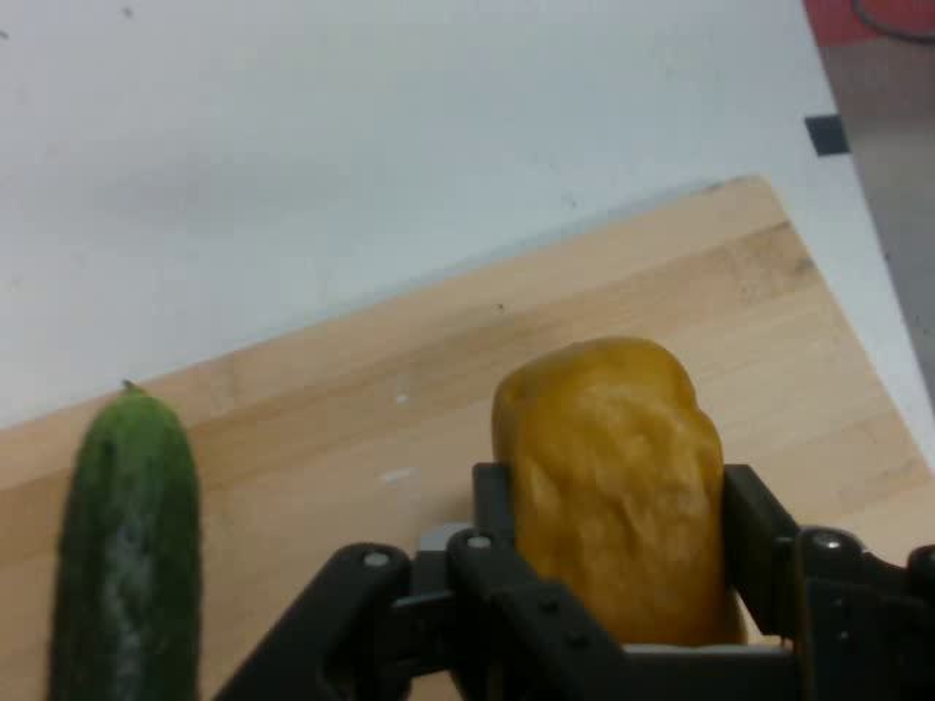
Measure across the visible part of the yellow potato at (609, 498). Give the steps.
Real size ≈ 4.0 cm
Edge pixels: (515, 510), (722, 484)
Size in pixels = √((722 - 515)² + (510 - 484)²) = 209 px
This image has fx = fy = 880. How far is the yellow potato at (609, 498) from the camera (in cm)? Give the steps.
Depth = focal length · real size / size in pixels = 880 · 4.0 / 209 = 16.8 cm
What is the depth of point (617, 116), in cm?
33.4
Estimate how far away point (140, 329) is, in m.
0.30
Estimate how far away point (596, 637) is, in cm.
10.2
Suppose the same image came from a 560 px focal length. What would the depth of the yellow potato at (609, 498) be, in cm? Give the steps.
Depth = focal length · real size / size in pixels = 560 · 4.0 / 209 = 10.7 cm
